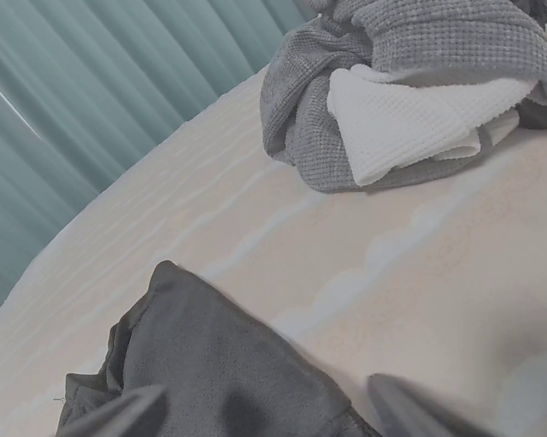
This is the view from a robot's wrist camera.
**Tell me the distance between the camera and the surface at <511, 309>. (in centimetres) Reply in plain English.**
Along the camera's viewing axis, the surface at <511, 309> is 7.5 centimetres out.

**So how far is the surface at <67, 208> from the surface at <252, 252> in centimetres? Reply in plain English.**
The actual distance between the surface at <67, 208> and the surface at <252, 252> is close to 158.1 centimetres.

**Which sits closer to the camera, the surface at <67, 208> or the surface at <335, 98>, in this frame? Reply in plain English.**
Of the surface at <67, 208> and the surface at <335, 98>, nearest the camera position is the surface at <335, 98>.

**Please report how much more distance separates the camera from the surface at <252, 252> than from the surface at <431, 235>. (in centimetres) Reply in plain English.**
Along the optical axis, the surface at <252, 252> is offset behind the surface at <431, 235> by 5.9 centimetres.

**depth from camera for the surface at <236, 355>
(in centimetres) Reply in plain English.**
The surface at <236, 355> has a depth from the camera of 10.9 centimetres.

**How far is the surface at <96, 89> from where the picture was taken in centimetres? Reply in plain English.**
The range from the camera to the surface at <96, 89> is 109.7 centimetres.

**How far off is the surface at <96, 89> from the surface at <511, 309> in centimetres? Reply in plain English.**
The Euclidean distance from the surface at <511, 309> to the surface at <96, 89> measures 148.6 centimetres.

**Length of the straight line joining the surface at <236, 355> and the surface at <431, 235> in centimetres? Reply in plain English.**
The real-world distance between the surface at <236, 355> and the surface at <431, 235> is approximately 9.8 centimetres.

